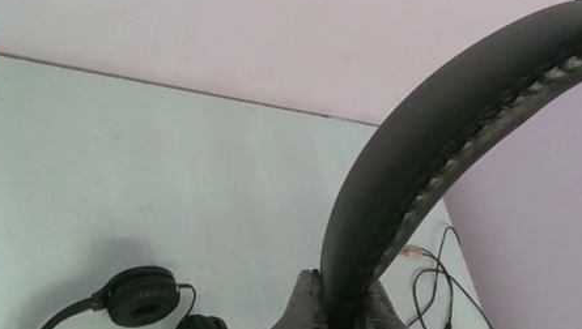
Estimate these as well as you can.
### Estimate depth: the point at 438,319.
34.1 inches

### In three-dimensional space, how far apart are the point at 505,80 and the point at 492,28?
31.6 inches

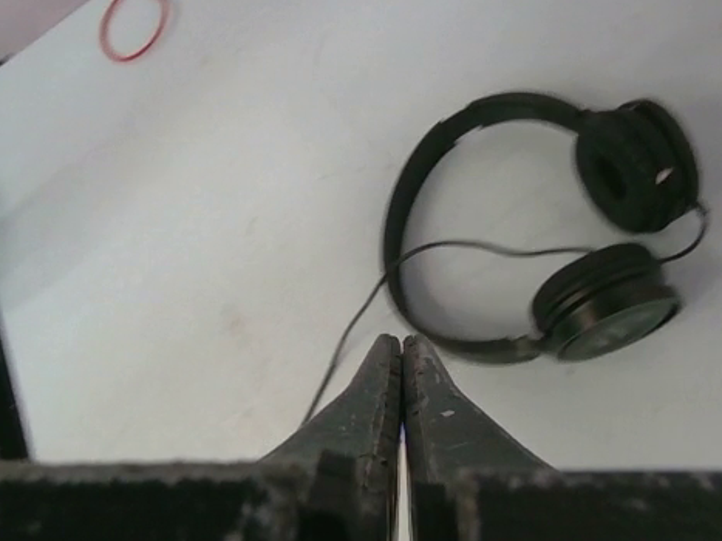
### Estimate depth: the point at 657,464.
12.4 inches

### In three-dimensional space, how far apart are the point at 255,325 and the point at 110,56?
12.5 inches

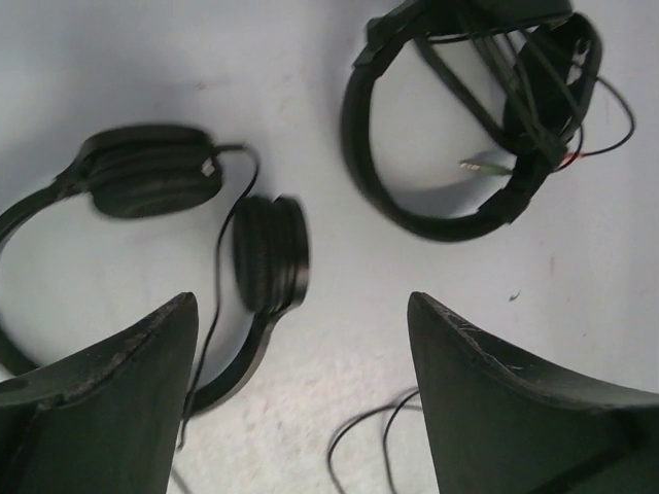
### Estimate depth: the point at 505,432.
3.0 inches

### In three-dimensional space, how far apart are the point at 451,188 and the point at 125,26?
9.5 inches

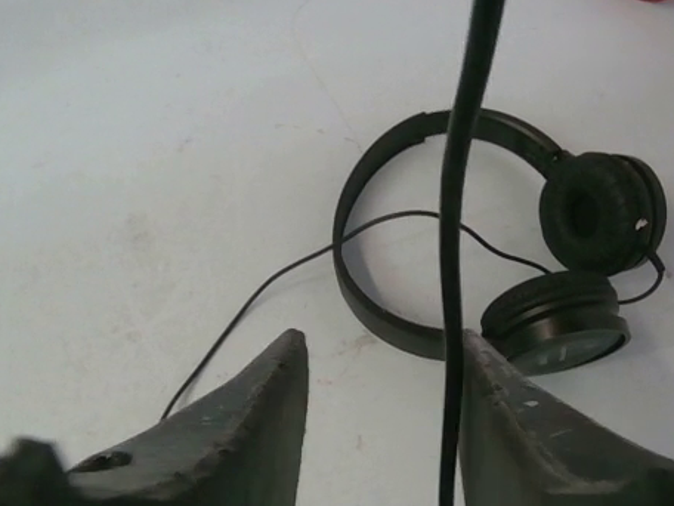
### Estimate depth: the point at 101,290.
14.0 inches

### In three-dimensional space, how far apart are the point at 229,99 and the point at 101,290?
6.0 inches

